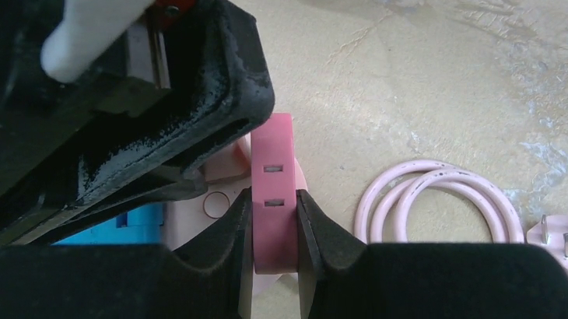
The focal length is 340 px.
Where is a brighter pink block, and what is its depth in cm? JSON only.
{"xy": [271, 156], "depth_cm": 12.8}
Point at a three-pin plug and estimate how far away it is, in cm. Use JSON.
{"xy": [567, 237], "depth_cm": 20.3}
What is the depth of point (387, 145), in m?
0.218
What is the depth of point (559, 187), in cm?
21.1
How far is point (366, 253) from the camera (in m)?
0.042
